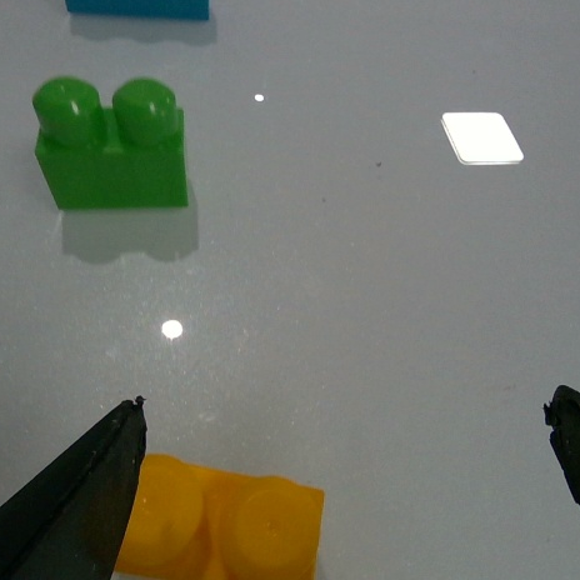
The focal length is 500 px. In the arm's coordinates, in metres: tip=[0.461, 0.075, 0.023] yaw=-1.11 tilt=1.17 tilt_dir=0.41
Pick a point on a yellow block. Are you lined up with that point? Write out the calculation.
Yellow block: at (220, 530)
Spot straight below the gripper: (274, 511)
Gap right in the image ~ -0.020 m
Gap up in the image ~ -0.017 m
Image right, in the arm's axes = (cos(yaw), sin(yaw)) = (cos(-1.11), sin(-1.11)) = (0.445, -0.896)
Image up, in the arm's axes = (-sin(yaw), cos(yaw)) = (0.896, 0.445)
Move = gap right * image right + gap up * image up = -0.020 * (0.445, -0.896) + (-0.017) * (0.896, 0.445) = (-0.024, 0.010) m
New position = tip + move = (0.461, 0.075) + (-0.024, 0.010) = (0.437, 0.085) m
Length of the move = sqrt((-0.024)**2 + 0.010**2) = 0.026 m
Lined up (within 0.02 m)? 0.026 >= 0.02, so no
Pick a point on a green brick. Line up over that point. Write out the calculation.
Green brick: at (111, 148)
Spot straight below the gripper: (274, 511)
Gap right in the image ~ -0.080 m
Gap up in the image ~ 0.136 m
Image right, in the arm's axes = (cos(yaw), sin(yaw)) = (cos(-1.11), sin(-1.11)) = (0.445, -0.896)
Image up, in the arm's axes = (-sin(yaw), cos(yaw)) = (0.896, 0.445)
Move = gap right * image right + gap up * image up = -0.080 * (0.445, -0.896) + 0.136 * (0.896, 0.445) = (0.086, 0.132) m
New position = tip + move = (0.461, 0.075) + (0.086, 0.132) = (0.547, 0.207) m
Length of the move = sqrt(0.086**2 + 0.132**2) = 0.158 m
Lined up before moving (within 0.02 m)? 0.158 >= 0.02, so no
